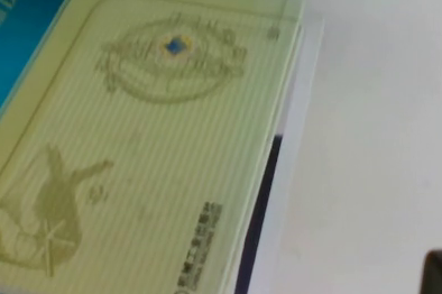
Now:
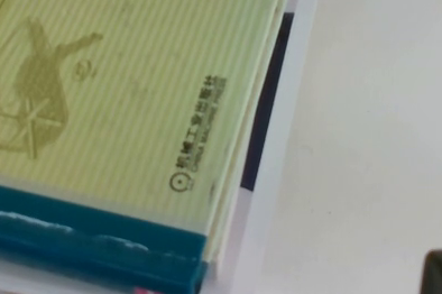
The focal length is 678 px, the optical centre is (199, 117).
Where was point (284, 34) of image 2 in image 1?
[274, 154]
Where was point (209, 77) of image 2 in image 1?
[207, 204]
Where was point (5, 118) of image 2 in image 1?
[25, 237]
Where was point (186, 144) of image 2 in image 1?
[187, 264]
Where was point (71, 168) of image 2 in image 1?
[84, 286]
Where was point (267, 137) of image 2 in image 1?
[256, 253]
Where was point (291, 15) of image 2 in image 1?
[280, 136]
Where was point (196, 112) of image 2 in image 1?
[196, 236]
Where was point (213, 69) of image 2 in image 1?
[211, 196]
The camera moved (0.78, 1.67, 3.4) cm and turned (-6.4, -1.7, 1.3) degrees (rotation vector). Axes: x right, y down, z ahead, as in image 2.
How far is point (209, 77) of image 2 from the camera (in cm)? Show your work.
Match in image 1: (207, 204)
Lens distortion: small
With the camera's turn undone = (207, 204) rotated by (6.4, 1.7, -1.3) degrees = (228, 127)
Shift in y = 127 - 77 = 50 px
Pixels from centre = 127 - 117 = 10 px
Depth = (focal length × move down - pixels from centre × move ahead) / shift = (678 × 1.67 - 10 × 3.4) / 50 = (1132.26 - 34) / 50 = 1098.26 / 50 = 22.0 cm
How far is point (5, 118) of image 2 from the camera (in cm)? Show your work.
Match in image 1: (25, 237)
Lens distortion: small
With the camera's turn undone = (25, 237) rotated by (6.4, 1.7, -1.3) degrees = (50, 163)
Shift in x = 50 - 5 = 45 px
Pixels from centre = 50 - 199 = -149 px
Depth = (focal length × move right - pixels from centre × move ahead) / shift = (678 × 0.78 - (-149) × 3.4) / 45 = (528.84 - (-506.6)) / 45 = 1035.44 / 45 = 23.0 cm
